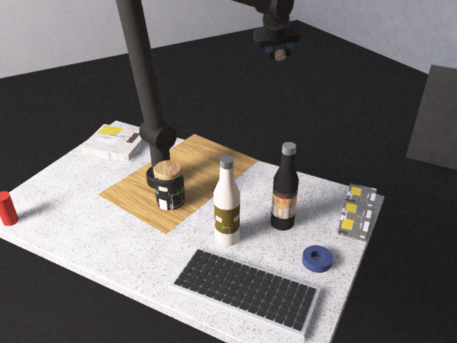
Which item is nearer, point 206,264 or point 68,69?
point 206,264

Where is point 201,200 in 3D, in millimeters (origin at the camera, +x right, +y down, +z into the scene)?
(-74, 78, 1198)

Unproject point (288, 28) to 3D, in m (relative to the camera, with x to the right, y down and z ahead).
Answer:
(0.164, -0.392, 1.218)

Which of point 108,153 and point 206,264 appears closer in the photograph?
point 206,264

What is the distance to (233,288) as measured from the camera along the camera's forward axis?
0.94 m

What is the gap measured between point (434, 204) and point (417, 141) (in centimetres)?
40.9

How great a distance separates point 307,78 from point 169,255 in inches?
104.33

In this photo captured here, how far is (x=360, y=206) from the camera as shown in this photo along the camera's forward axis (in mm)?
1059

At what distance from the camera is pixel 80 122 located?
285.9 centimetres

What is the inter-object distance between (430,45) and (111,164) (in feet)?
9.68

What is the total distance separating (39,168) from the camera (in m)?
2.44

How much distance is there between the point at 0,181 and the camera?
2.34 meters

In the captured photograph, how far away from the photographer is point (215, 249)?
1052 millimetres

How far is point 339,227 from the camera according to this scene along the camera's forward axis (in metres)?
1.08

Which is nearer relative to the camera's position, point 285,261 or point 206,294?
point 206,294

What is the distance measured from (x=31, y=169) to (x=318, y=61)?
94.40 inches

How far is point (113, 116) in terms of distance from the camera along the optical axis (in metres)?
2.93

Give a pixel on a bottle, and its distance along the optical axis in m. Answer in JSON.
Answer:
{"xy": [227, 205], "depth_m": 0.984}
